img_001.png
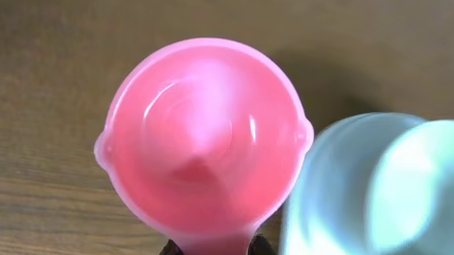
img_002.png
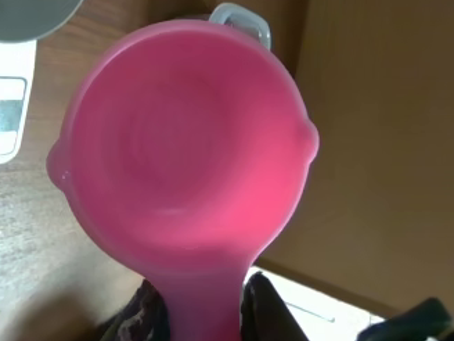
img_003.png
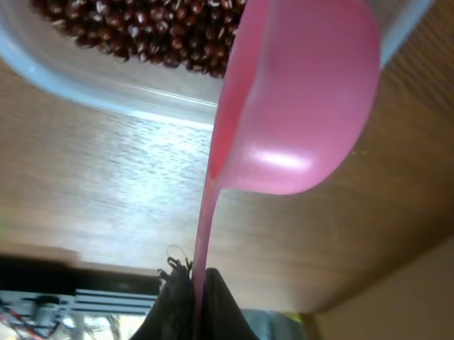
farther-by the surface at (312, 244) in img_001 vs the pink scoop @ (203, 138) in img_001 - 13.2 centimeters
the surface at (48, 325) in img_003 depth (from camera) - 33.9 centimeters
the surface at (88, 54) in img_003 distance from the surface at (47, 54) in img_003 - 2.3 centimeters
